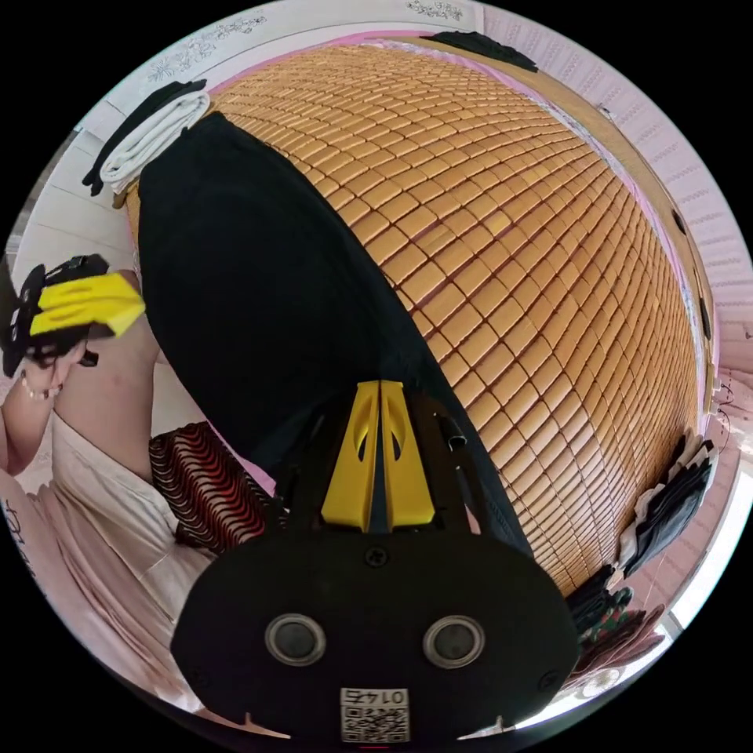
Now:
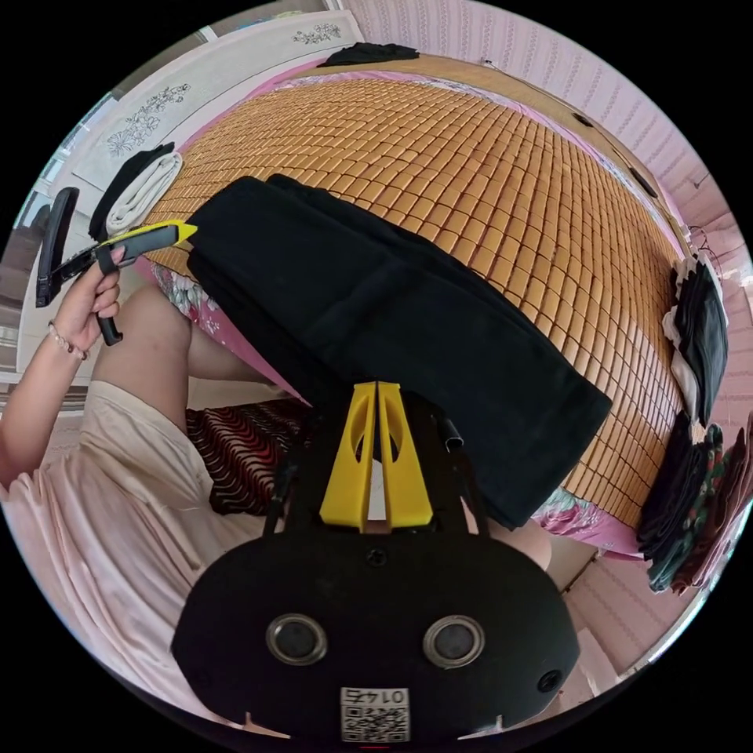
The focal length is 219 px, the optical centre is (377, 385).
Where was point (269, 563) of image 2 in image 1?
on the gripper
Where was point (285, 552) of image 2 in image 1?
on the gripper
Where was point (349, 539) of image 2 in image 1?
on the gripper
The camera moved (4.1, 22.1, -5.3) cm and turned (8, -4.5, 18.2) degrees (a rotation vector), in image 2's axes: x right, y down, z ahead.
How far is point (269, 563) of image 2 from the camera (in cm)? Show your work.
Match in image 1: it moves with the camera, so can't triangulate
Depth by eye ≈ 4.0 cm
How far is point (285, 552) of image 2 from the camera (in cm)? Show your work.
Match in image 1: it moves with the camera, so can't triangulate
Depth by eye ≈ 4.3 cm
